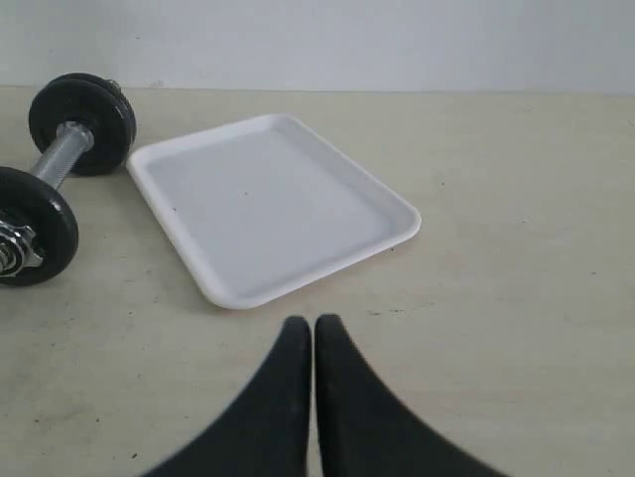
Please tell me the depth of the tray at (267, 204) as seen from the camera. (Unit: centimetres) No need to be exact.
It's roughly 45 centimetres from the lens.
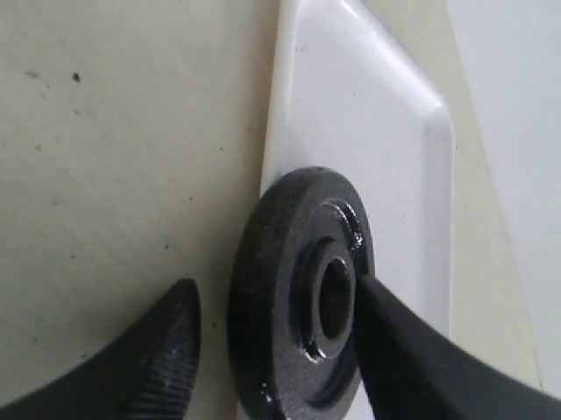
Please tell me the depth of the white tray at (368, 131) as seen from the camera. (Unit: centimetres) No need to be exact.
It's roughly 22 centimetres from the lens.
